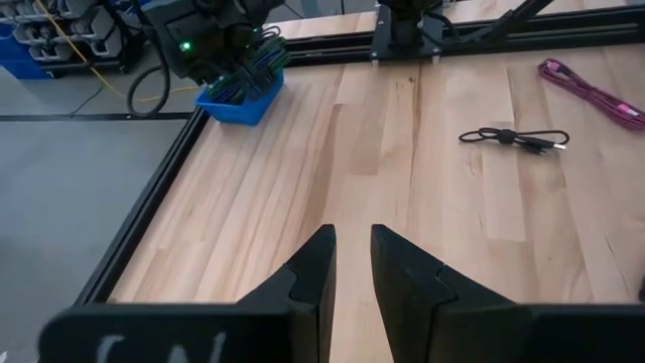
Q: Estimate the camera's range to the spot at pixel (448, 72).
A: I'd estimate 55.6 centimeters.
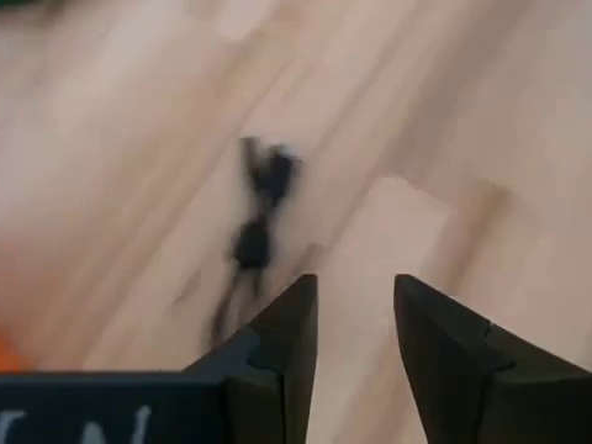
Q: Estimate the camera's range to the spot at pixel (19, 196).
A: I'd estimate 20.1 centimeters.
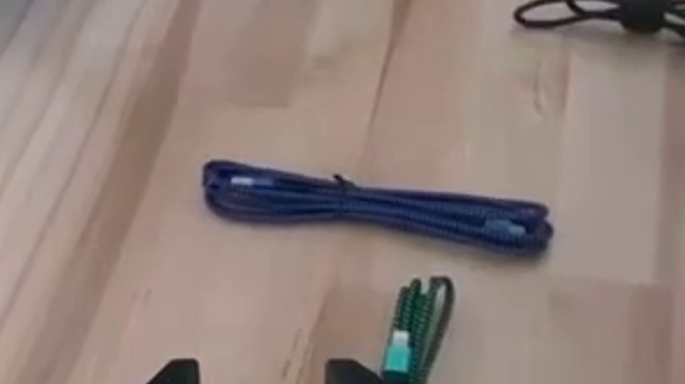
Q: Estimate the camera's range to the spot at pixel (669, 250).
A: I'd estimate 34.6 centimeters.
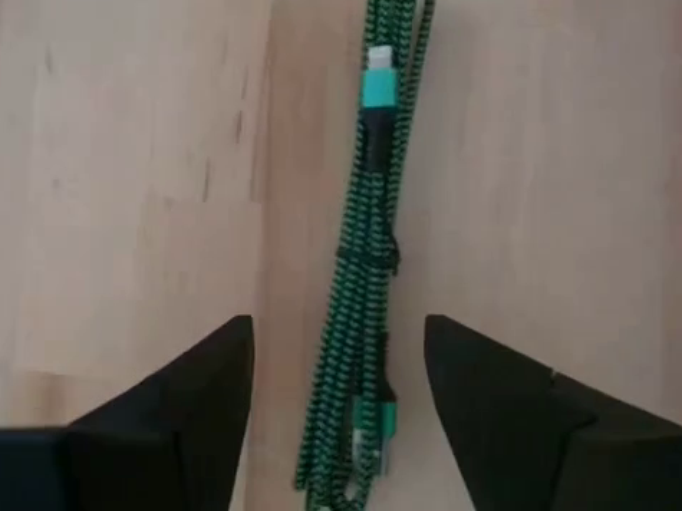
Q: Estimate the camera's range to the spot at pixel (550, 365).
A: I'd estimate 14.8 centimeters.
